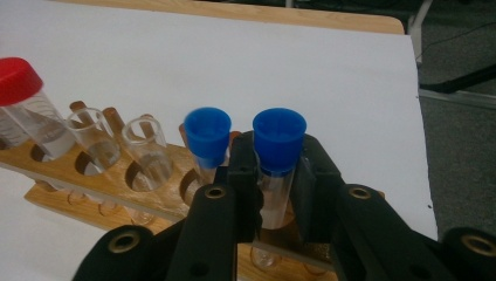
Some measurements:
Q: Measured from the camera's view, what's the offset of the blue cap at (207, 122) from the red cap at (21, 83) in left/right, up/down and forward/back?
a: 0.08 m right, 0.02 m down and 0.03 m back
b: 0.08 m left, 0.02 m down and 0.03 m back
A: a
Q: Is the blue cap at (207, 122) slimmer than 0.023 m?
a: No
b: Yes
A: b
